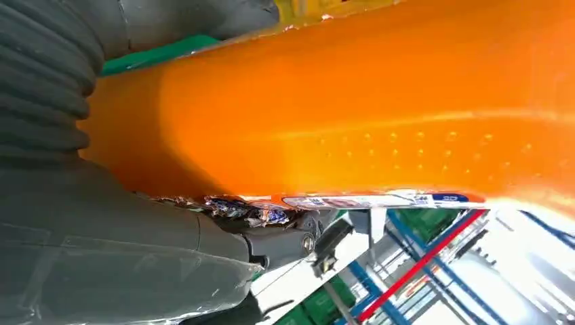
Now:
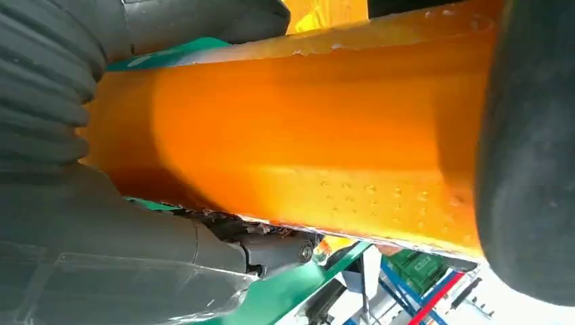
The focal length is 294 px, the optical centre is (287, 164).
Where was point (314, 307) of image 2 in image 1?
[323, 244]
